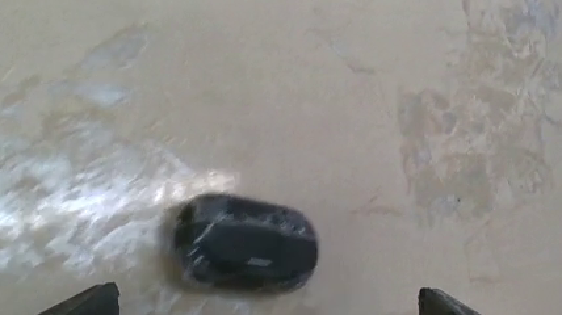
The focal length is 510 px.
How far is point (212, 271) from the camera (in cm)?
20.1
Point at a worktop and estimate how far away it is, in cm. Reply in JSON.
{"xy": [523, 26], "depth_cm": 37.2}
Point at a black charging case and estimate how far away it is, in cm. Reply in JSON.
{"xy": [247, 244], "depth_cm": 20.8}
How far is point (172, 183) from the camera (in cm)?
22.1
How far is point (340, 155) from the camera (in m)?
0.270
